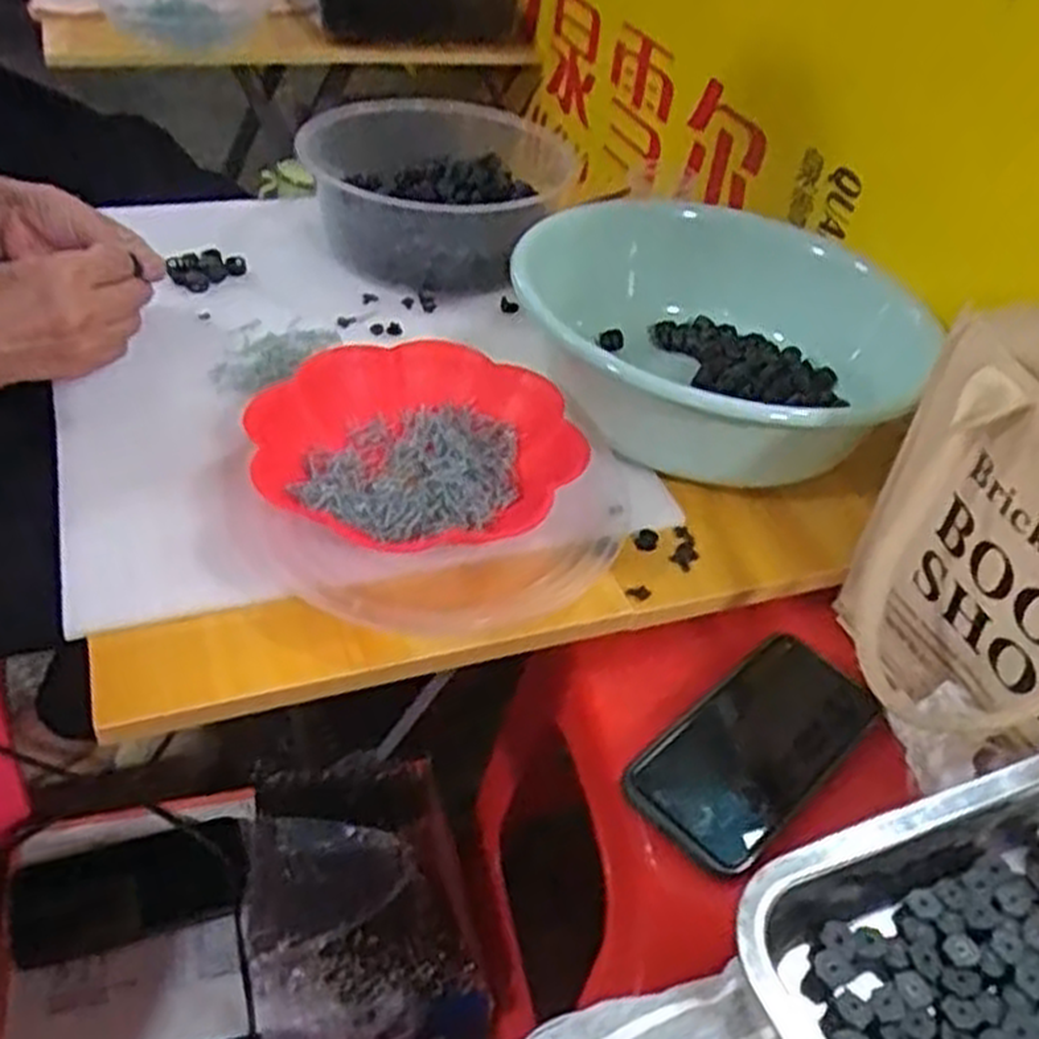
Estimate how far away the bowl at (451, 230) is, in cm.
88.2
